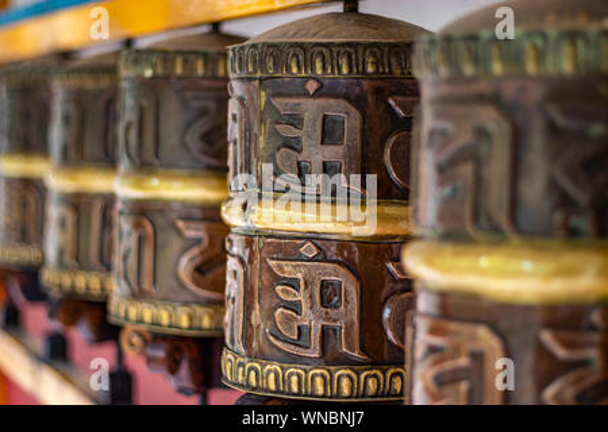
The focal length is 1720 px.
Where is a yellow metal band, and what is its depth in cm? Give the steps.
Pixel: (314, 220)
Opposite edges: (222, 212), (408, 220)
Span in the image = √((408 - 222)² + (220 - 212)²) = 186 px
True span ≈ 14.9 cm
Depth = focal length · true span / span in the image = 1720 · 14.9 / 186 = 137.8 cm
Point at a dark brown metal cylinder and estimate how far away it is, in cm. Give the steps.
Pixel: (279, 207)
Opposite edges: (314, 398), (327, 15)
Span in the image = √((327 - 314)² + (398 - 15)²) = 383 px
True span ≈ 30.8 cm
Depth = focal length · true span / span in the image = 1720 · 30.8 / 383 = 138.3 cm
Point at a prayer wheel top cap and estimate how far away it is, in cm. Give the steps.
Pixel: (328, 47)
Opposite edges: (230, 56), (427, 33)
Span in the image = √((427 - 230)² + (56 - 33)²) = 198 px
True span ≈ 15.9 cm
Depth = focal length · true span / span in the image = 1720 · 15.9 / 198 = 138.1 cm
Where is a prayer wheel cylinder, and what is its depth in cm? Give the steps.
Pixel: (173, 204)
Opposite edges: (176, 385), (179, 37)
Span in the image = √((179 - 176)² + (385 - 37)²) = 348 px
True span ≈ 33.0 cm
Depth = focal length · true span / span in the image = 1720 · 33.0 / 348 = 163.1 cm
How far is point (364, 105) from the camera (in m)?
1.367
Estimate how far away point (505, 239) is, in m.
1.126
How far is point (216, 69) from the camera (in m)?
1.612
